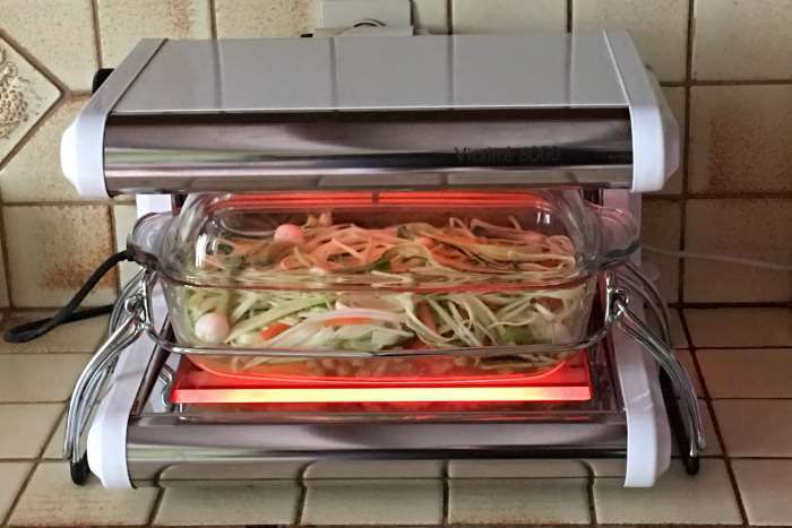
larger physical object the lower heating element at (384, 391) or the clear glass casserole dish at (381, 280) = the clear glass casserole dish
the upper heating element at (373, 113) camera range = 1.34 metres
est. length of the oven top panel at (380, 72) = 0.40 metres
